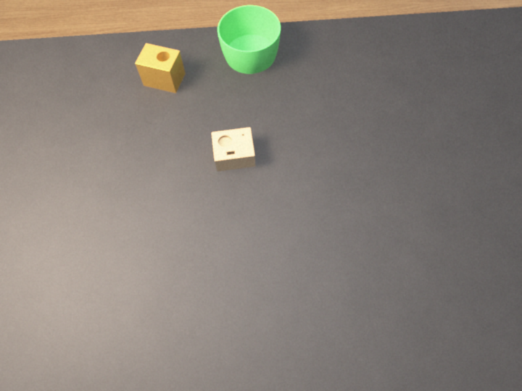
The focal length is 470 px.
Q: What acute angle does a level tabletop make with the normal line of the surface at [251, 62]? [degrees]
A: 6
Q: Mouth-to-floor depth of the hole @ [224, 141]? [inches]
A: 0.3
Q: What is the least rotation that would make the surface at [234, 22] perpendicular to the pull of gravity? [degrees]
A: 84
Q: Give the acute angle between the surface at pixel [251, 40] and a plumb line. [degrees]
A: 90
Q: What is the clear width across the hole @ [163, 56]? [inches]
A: 1.0
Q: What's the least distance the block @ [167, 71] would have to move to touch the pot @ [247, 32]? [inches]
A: 3.0
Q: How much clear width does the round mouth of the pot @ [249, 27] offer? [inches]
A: 4.3
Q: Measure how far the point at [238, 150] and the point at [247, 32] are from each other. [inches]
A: 11.4
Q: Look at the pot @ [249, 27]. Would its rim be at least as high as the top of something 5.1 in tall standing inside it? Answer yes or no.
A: No
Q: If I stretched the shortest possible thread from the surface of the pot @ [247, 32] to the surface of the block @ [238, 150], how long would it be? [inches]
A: 5.5
